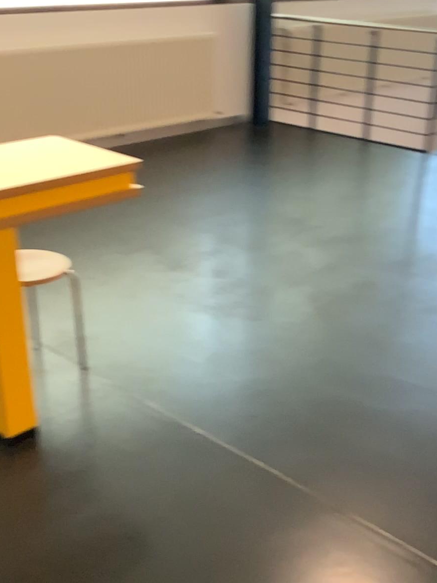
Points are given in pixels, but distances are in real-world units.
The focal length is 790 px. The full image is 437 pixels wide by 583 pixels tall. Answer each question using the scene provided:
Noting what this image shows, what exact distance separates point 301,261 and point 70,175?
2.03 meters

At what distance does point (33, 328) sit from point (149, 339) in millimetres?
549

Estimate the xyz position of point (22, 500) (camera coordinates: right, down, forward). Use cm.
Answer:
(-60, 64, 244)

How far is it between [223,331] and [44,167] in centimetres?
123

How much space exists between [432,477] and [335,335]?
1056mm

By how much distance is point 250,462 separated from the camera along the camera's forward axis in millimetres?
2618

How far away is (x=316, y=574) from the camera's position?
214cm

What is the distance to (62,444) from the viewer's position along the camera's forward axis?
2.73 metres

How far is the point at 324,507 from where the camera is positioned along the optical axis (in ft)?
7.91

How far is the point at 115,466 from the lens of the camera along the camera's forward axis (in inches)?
103

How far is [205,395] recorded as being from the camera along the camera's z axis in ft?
9.92

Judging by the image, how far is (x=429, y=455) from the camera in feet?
8.75

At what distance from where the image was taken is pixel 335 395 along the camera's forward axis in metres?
3.03

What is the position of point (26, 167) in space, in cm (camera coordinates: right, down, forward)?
(-63, -40, 262)

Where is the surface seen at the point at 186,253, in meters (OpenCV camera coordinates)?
(-0.18, -0.21, 4.43)

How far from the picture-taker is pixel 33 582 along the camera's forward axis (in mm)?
2120
